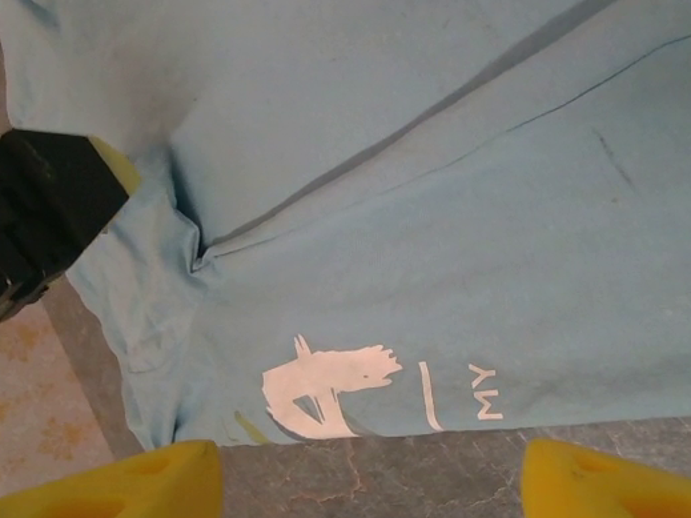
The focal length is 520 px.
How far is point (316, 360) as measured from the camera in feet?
0.98

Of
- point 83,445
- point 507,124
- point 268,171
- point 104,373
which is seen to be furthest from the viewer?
point 83,445

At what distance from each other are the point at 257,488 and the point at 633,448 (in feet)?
1.01

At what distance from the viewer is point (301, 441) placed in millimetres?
327

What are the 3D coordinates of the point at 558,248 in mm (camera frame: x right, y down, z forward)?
(75, -4, 180)

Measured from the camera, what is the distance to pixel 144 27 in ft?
1.02

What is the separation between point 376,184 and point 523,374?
3.98 inches

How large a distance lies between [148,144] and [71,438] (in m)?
0.52

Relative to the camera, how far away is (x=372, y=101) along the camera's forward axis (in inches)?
8.48

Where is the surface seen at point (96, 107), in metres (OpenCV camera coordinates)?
(-0.182, -0.111, 0.388)

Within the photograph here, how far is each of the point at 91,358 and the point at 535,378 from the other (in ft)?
1.80

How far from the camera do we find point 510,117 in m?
0.18

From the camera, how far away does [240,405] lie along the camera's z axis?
1.220 feet

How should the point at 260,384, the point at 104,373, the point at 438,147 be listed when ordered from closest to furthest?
the point at 438,147 < the point at 260,384 < the point at 104,373

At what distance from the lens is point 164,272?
39.2 cm

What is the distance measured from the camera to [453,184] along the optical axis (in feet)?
0.66

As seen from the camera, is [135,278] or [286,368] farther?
[135,278]

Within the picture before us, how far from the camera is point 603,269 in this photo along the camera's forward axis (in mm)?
171

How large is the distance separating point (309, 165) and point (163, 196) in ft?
0.49

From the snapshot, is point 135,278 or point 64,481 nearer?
point 64,481

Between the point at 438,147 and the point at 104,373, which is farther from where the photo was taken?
the point at 104,373

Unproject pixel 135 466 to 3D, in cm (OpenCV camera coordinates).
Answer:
(-3.2, 3.2, 8.0)

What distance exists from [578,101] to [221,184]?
20.8cm
